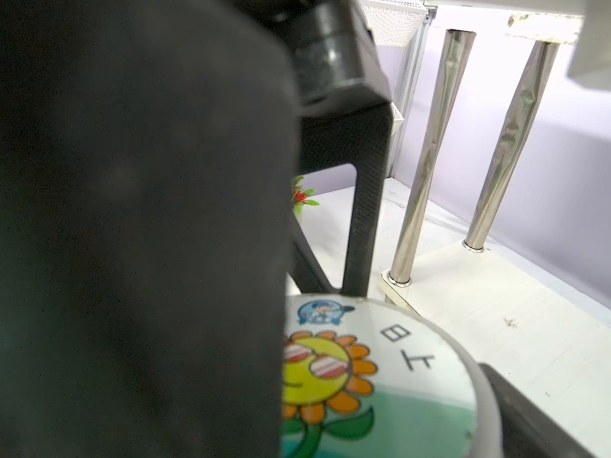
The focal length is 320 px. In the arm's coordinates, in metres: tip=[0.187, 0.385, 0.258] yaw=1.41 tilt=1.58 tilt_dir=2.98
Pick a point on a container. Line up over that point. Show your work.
Container: at (374, 391)
Where the gripper would land: (318, 383)
Gap right in the image ≈ 0.011 m
Gap up in the image ≈ -0.016 m
Image right, in the arm's axes = (cos(yaw), sin(yaw)) = (cos(1.41), sin(1.41)) = (0.160, 0.987)
Image up, in the arm's axes = (-sin(yaw), cos(yaw)) = (-0.987, 0.160)
Move = gap right · image right + gap up · image up = 0.011 · (0.160, 0.987) + (-0.016) · (-0.987, 0.160) = (0.018, 0.008) m
New position = tip + move = (0.187, 0.385) + (0.018, 0.008) = (0.205, 0.393) m
Length of the move = √(0.018² + 0.008²) = 0.01970 m
Already lined up (within 0.02 m)? 0.01970 < 0.02, so yes
